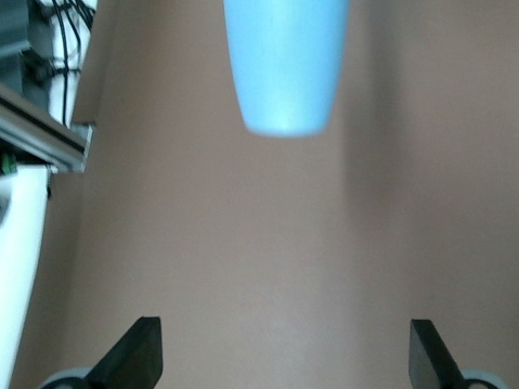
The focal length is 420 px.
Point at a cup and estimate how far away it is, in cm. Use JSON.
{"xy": [285, 33], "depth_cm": 26.6}
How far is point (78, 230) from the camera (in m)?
0.56
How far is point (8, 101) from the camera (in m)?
0.46
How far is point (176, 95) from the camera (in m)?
0.62
